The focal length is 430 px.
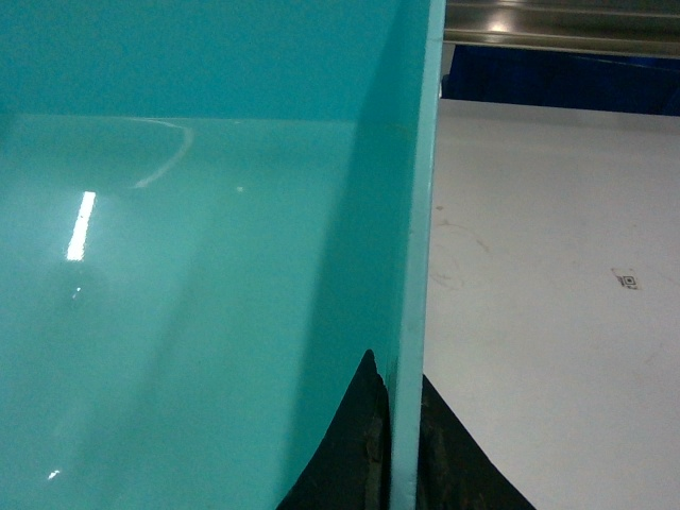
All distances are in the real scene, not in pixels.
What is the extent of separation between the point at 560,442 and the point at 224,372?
0.722ft

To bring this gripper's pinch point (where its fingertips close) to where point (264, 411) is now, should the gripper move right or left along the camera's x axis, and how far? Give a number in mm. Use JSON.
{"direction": "left", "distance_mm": 42}

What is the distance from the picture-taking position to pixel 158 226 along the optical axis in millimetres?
203

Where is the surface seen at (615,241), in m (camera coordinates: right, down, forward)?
(0.231, -0.019, 0.364)

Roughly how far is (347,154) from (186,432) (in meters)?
0.141

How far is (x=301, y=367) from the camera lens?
172 mm

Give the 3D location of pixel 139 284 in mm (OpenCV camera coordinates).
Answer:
(-94, 10, 193)

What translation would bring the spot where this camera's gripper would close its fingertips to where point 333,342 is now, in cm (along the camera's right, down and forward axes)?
(-1.5, 1.0, 7.3)

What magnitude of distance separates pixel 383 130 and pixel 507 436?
0.675 feet

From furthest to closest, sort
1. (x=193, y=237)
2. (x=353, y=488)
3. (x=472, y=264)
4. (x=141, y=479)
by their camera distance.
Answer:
(x=472, y=264), (x=193, y=237), (x=141, y=479), (x=353, y=488)

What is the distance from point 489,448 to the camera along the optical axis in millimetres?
267

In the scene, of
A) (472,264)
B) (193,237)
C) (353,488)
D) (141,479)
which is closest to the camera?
(353,488)

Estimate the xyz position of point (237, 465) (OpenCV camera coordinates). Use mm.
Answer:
(-41, 76, 160)

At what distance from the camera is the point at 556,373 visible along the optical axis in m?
0.299

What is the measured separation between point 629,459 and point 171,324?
0.281 metres

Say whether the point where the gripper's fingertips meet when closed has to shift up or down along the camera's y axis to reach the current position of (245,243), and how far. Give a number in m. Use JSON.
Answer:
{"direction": "up", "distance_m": 0.032}

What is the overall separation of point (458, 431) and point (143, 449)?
0.142m

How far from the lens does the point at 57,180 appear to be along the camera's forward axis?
0.712ft

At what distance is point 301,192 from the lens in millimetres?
203

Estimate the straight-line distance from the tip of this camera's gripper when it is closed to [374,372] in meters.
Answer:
0.017

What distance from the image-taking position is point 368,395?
0.078 m

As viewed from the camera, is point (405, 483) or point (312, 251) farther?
point (312, 251)

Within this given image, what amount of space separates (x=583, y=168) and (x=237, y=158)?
1.121 feet

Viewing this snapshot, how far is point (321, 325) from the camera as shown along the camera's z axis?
0.178 meters

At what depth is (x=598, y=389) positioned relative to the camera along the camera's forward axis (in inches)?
11.49

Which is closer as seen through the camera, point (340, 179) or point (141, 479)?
point (141, 479)

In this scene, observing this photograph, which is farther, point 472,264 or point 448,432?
point 472,264
